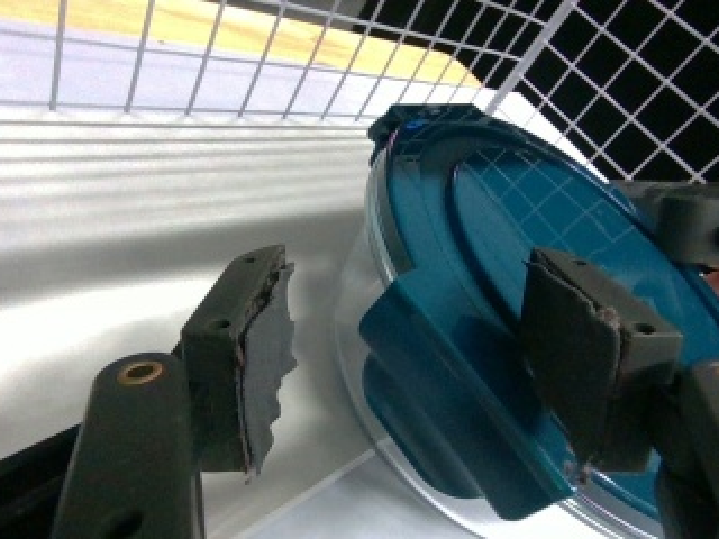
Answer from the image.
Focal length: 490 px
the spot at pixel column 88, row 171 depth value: 0.16 meters
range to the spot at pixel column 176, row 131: 0.20 meters
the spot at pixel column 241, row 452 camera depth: 0.08 meters
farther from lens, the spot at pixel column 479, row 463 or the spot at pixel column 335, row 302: The spot at pixel column 335, row 302
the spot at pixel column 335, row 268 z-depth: 0.19 meters
